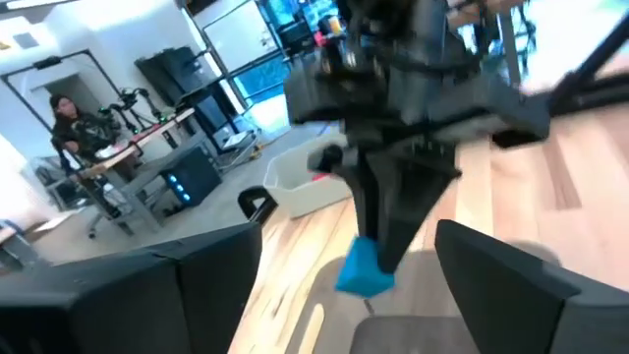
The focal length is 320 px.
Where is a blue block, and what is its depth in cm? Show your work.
Pixel: (364, 281)
Edge pixels: (345, 261), (394, 280)
Span in pixels = √((394 - 345)² + (280 - 261)²) = 53 px
Actual span ≈ 3.2 cm
Depth = focal length × actual span / span in pixels = 320 × 3.2 / 53 = 19.3 cm
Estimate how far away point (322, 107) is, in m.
0.184
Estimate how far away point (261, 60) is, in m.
4.616
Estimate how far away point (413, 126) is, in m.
0.191
